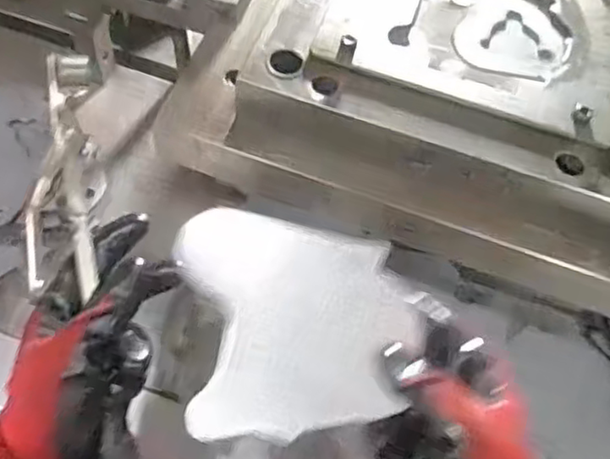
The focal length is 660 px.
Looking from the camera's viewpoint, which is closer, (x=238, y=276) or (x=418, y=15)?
(x=238, y=276)

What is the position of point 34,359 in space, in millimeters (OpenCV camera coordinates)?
(-151, 72, 366)

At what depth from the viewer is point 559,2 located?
1.832ft

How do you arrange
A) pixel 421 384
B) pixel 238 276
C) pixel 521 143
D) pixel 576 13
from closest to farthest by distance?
pixel 421 384
pixel 238 276
pixel 521 143
pixel 576 13

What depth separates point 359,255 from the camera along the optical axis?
40.8cm

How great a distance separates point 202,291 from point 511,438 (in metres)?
0.190

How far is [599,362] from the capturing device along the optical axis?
0.619 meters

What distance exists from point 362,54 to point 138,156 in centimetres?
28.9

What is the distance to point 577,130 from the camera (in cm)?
49.4

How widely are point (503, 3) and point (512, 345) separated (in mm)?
303

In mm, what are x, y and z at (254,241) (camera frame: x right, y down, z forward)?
(-32, 7, 411)

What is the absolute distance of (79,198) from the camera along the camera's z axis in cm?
40.4

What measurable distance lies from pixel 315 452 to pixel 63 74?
14.15 inches

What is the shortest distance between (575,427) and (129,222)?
42.9 centimetres

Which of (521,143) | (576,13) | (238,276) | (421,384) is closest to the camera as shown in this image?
(421,384)

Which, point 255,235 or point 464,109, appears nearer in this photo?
point 255,235

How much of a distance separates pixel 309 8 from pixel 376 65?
0.258 ft

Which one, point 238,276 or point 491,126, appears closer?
point 238,276

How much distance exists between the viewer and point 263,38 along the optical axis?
1.692 feet

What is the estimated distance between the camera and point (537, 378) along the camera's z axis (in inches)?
24.33

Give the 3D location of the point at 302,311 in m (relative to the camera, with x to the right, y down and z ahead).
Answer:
(-0.002, 0.048, 0.403)

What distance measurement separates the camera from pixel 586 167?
1.596ft

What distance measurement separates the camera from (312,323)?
1.314 feet
